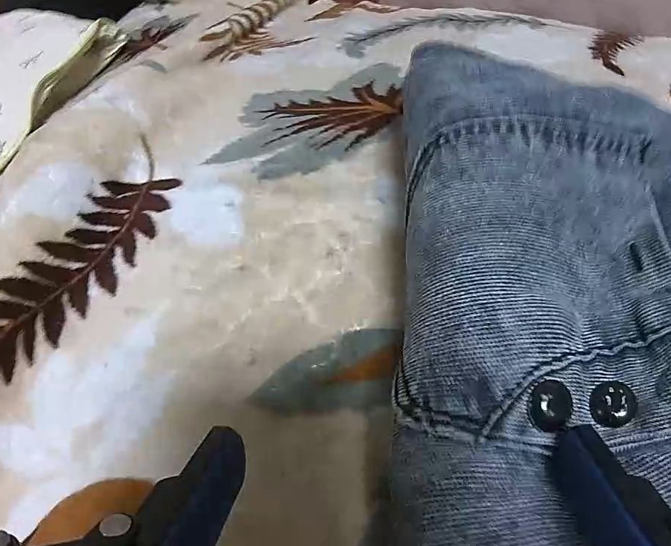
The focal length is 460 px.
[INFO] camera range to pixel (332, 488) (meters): 0.144
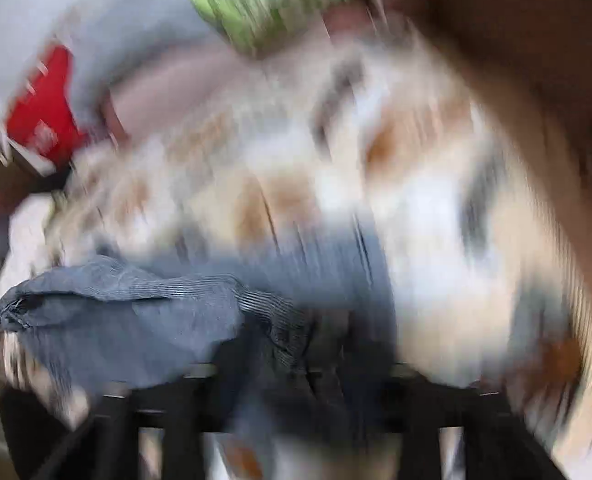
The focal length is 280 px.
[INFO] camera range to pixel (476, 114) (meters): 0.250
